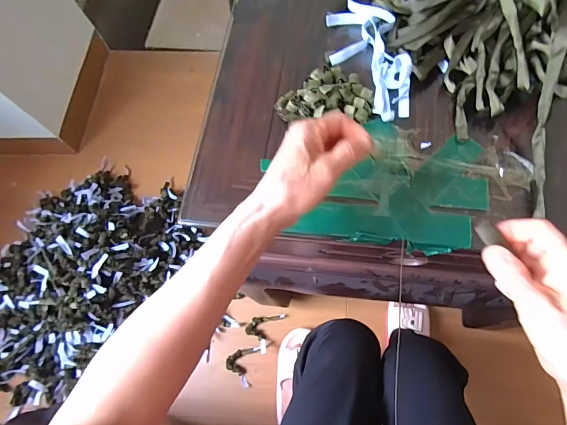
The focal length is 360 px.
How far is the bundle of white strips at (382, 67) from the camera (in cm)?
46.7
